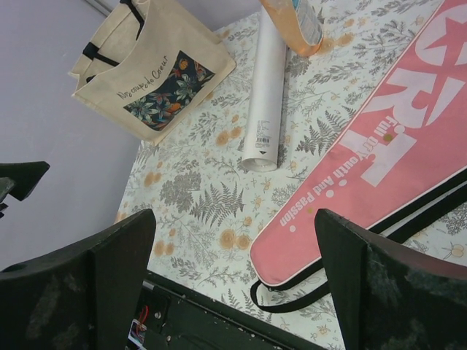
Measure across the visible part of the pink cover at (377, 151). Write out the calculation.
True span ≈ 14.9 cm
Edge pixels: (347, 127), (428, 191)
Span in pixels = √((428 − 347)² + (191 − 127)²) = 103 px
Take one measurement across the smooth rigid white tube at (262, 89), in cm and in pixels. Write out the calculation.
True span ≈ 6.3 cm
Edge pixels: (251, 88), (282, 92)
Span in pixels = √((282 − 251)² + (92 − 88)²) = 31 px
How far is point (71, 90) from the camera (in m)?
0.809
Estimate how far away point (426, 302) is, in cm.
6.2
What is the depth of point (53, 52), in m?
0.771
